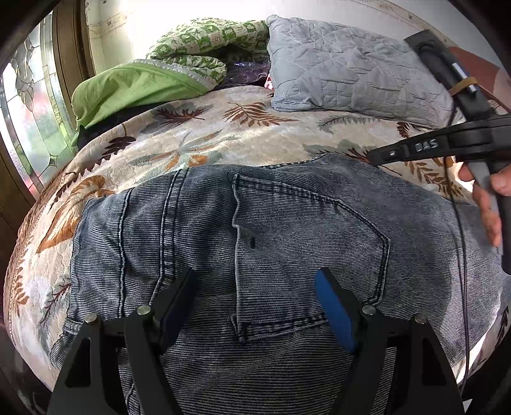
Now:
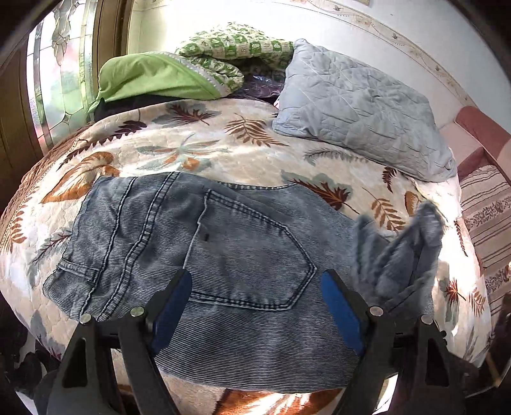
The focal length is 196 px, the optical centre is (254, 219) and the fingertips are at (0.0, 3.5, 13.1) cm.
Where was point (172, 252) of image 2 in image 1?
[212, 280]
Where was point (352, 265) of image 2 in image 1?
[418, 226]
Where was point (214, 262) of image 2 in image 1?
[275, 275]
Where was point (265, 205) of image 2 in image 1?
[309, 178]
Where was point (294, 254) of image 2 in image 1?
[361, 230]
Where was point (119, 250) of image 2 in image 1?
[137, 294]
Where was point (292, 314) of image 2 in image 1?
[385, 306]
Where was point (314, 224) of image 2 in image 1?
[365, 191]
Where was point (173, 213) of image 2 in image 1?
[196, 225]
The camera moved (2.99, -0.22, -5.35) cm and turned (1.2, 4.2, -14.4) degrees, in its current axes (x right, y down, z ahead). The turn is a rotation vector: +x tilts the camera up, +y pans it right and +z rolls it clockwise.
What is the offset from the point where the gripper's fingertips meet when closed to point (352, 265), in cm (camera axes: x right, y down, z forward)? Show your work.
In image 1: (418, 226)
Lens distortion: too large to triangulate
Depth: about 21.1 cm
Right of the camera: about 11.8 cm
Down from the camera: about 5.5 cm
Offset = (right, down, depth) - fingertips = (11.8, 5.5, 21.1) - (0.0, 3.5, 13.1) = (11.8, 2.0, 8.0) cm
If I closed now, would that point be between the fingertips? no
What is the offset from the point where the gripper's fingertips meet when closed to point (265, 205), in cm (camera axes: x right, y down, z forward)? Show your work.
In image 1: (309, 178)
Lens distortion: small
With the camera's turn undone = (309, 178) rotated by (-1.2, -4.2, 14.4) degrees = (301, 196)
Shift in x = 301 - 265 = 36 px
Pixels from centre = 301 - 254 = 47 px
Depth = (focal length * move right - pixels from centre * move ahead) / shift = (196 * 2.99 - 47 * (-5.35)) / 36 = (586.04 - (-251.45)) / 36 = 837.49 / 36 = 23.3 cm
Right of the camera = (x - centre x) * depth / focal length = (265 - 254) * 23.3 / 196 = 1.3 cm
Down from the camera = (y - centre y) * depth / focal length = (205 - 219) * 23.3 / 196 = -1.7 cm
Offset = (right, down, depth) - fingertips = (1.3, -1.7, 23.3) - (0.0, 3.5, 13.1) = (1.3, -5.2, 10.2) cm
If I closed now, would that point be between the fingertips? no
